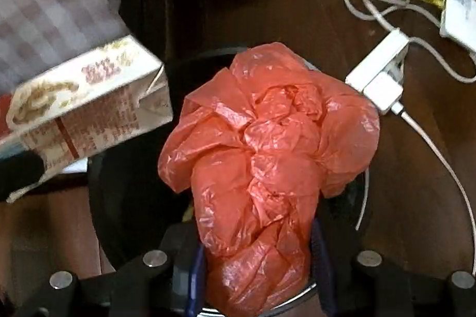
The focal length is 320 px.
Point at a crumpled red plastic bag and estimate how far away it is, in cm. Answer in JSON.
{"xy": [266, 152], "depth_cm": 9.5}
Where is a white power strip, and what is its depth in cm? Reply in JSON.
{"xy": [376, 68], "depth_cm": 46.8}
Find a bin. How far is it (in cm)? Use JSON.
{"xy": [110, 215], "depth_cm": 24.4}
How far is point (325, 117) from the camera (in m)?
0.106
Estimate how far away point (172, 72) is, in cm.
28.8
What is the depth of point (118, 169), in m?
0.278
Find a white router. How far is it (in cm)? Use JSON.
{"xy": [465, 13], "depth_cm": 51.9}
